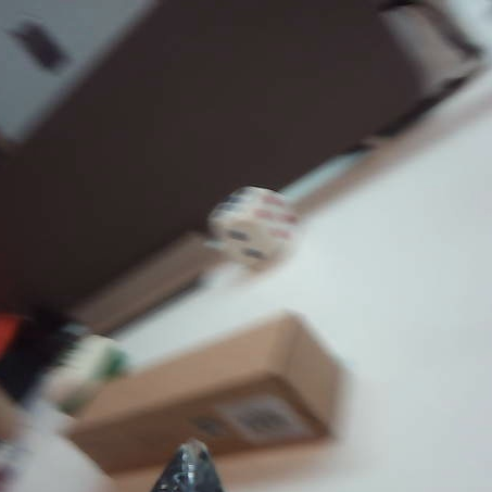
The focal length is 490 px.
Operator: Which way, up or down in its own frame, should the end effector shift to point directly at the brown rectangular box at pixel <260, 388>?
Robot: down
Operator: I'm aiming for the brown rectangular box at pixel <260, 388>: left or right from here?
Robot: right
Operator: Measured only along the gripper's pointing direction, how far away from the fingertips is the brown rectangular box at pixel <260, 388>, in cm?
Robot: 18.3
